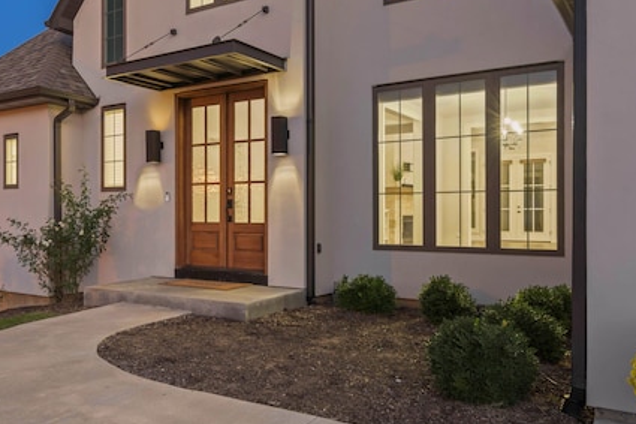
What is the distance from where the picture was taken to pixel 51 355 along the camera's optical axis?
186 inches

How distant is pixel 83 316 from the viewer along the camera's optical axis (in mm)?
6279

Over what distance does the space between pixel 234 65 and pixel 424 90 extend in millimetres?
2443

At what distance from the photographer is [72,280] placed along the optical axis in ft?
28.5

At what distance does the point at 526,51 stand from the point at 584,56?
3.18 m

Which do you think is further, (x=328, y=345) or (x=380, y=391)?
(x=328, y=345)

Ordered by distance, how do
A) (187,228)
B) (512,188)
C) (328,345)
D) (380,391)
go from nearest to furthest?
(380,391) < (328,345) < (512,188) < (187,228)

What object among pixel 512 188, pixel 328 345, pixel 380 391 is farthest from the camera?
pixel 512 188

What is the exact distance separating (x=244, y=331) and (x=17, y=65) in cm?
780

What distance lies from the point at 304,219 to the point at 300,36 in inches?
93.4

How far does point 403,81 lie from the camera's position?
714 cm

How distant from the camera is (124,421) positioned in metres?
3.26

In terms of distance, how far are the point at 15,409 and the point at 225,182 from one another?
4.87m

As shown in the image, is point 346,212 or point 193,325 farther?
point 346,212

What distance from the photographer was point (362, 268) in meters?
7.39

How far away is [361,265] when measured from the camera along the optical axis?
740 cm

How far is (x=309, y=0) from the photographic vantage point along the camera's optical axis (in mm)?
7193

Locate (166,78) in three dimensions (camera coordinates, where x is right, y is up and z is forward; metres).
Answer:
(-2.16, 1.90, 7.82)

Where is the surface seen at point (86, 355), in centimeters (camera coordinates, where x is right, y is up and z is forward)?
(-201, -124, 470)

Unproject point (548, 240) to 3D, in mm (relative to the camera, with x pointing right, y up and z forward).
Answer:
(2554, -316, 6334)

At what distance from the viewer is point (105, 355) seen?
15.5 ft

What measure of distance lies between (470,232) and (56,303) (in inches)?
249
